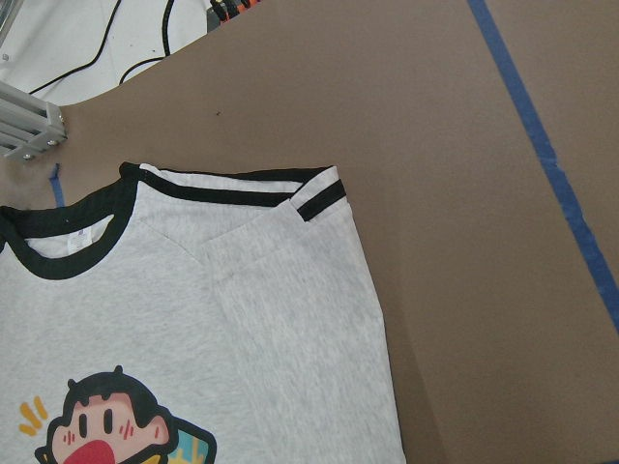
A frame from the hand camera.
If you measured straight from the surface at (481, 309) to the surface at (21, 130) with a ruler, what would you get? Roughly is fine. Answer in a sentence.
The actual distance between the surface at (481, 309) and the surface at (21, 130) is close to 42 cm.
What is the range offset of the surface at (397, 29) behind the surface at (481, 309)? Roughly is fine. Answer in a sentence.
Relative to the surface at (481, 309), the surface at (397, 29) is further back by 5 cm.
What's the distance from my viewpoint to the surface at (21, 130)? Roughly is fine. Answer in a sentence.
The distance from the camera to the surface at (21, 130) is 41 cm.
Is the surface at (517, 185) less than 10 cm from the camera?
No
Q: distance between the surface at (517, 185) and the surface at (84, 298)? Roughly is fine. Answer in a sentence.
The surface at (84, 298) lies at a distance from the surface at (517, 185) of about 37 cm.
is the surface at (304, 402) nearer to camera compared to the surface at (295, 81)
Yes
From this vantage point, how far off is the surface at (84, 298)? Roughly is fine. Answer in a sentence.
The depth of the surface at (84, 298) is 40 cm.
